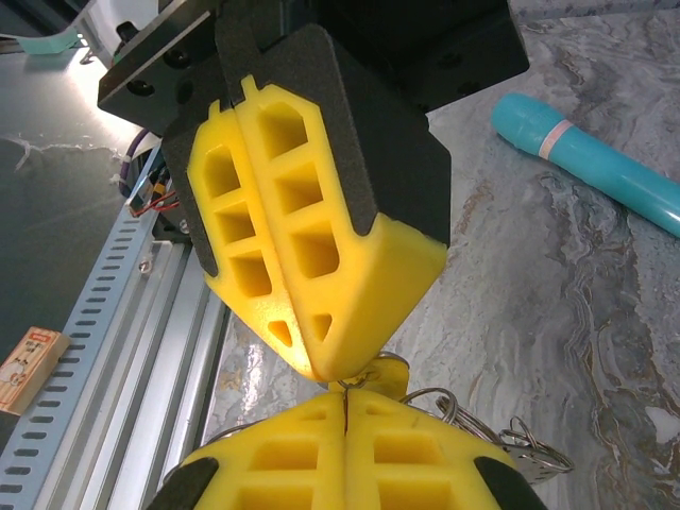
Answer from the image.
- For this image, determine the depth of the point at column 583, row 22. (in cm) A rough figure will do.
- About 54cm
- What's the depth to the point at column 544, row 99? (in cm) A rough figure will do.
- About 45cm
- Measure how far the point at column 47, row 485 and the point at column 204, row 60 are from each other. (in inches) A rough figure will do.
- About 12in
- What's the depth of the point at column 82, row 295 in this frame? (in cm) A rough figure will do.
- About 36cm
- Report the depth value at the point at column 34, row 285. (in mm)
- About 369mm
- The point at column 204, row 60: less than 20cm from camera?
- Yes
